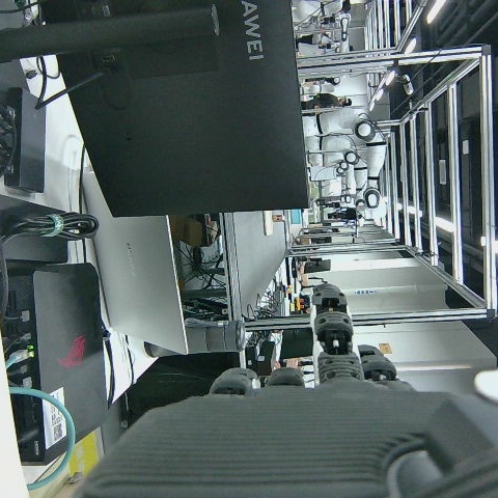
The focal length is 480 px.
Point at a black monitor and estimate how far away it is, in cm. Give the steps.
Location: (192, 92)
Edge pixels: (75, 114), (299, 102)
Size in the image = √((299 - 75)² + (114 - 102)²) = 224 px
True size ≈ 32.4 cm
Distance = focal length × true size / size in the image = 480 × 32.4 / 224 = 69.4 cm
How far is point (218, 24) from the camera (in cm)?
57.3
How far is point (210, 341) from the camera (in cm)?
129.7
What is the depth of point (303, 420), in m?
0.095
